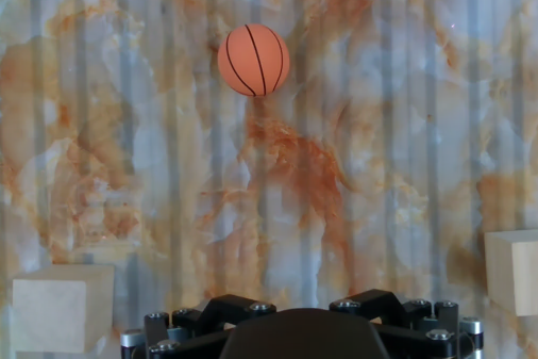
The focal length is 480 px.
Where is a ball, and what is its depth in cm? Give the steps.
Location: (253, 56)
Opposite edges: (228, 34), (279, 86)
Apparent size = √((279 − 228)² + (86 − 34)²) = 73 px
Physical size ≈ 5.8 cm
Distance = focal length × physical size ÷ apparent size = 480 × 5.8 ÷ 73 = 38.1 cm
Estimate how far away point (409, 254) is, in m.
0.451
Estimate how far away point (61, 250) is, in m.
0.445
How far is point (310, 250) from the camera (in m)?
0.450
